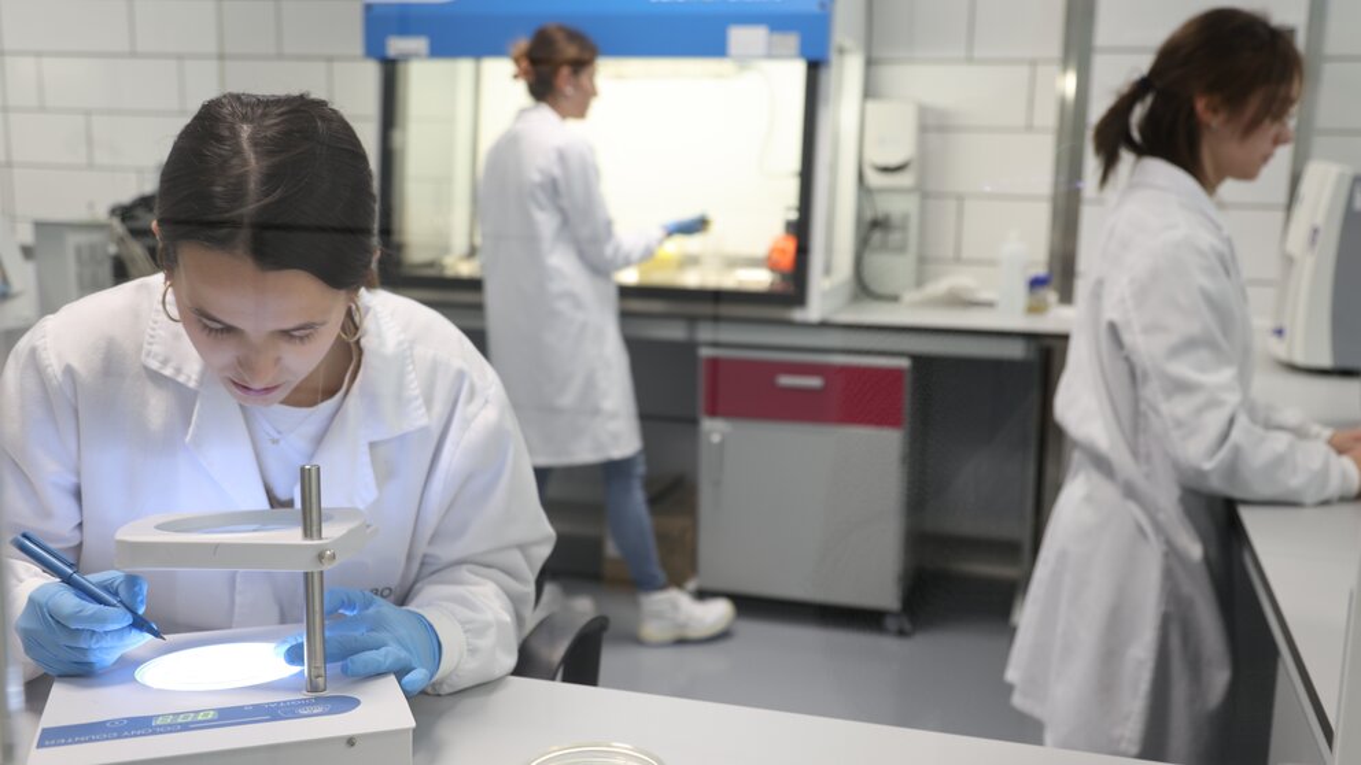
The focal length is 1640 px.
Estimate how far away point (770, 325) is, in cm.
409.3
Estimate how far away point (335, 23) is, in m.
3.59
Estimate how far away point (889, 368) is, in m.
3.93
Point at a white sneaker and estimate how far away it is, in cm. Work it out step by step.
Location: (682, 617)
Opposite edges: (638, 620), (736, 616)
Span in pixels = √((736 - 638)² + (620 - 616)²) = 98 px
Real span ≈ 25.6 cm
Distance from the camera = focal length × real span / span in pixels = 1640 × 25.6 / 98 = 428.4 cm
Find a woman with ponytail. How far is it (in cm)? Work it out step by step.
Location: (576, 314)
Opposite edges: (516, 45), (648, 643)
Span in pixels = √((648 - 516)² + (643 - 45)²) = 612 px
Real span ≈ 157.7 cm
Distance from the camera = focal length × real span / span in pixels = 1640 × 157.7 / 612 = 422.6 cm
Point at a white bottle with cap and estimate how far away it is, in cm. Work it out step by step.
Location: (1011, 276)
Opposite edges: (1010, 316), (1013, 229)
Span in pixels = √((1013 - 1010)² + (316 - 229)²) = 87 px
Real span ≈ 21.1 cm
Distance from the camera = focal length × real span / span in pixels = 1640 × 21.1 / 87 = 397.7 cm
